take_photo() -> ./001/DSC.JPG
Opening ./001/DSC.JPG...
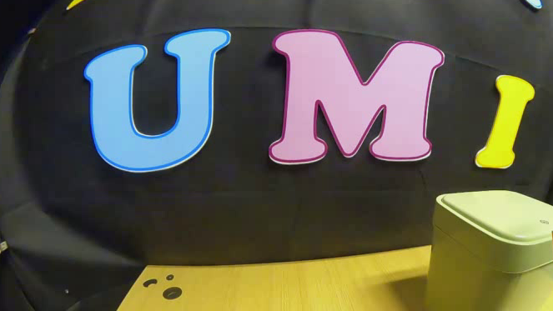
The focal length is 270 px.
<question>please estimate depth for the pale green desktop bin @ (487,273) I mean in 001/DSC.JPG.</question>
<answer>0.211 meters</answer>
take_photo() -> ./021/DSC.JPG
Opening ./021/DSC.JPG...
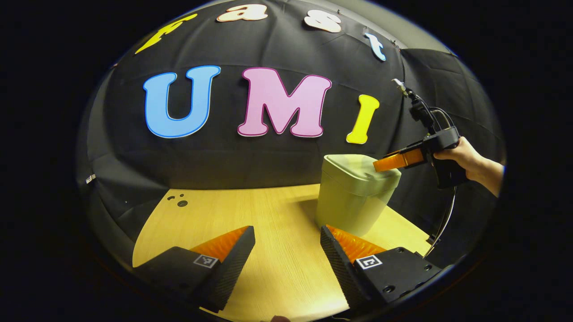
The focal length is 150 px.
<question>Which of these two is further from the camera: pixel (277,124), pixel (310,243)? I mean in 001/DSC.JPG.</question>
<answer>pixel (310,243)</answer>
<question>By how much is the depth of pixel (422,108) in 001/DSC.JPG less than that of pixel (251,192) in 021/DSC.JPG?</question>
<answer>0.151 meters</answer>
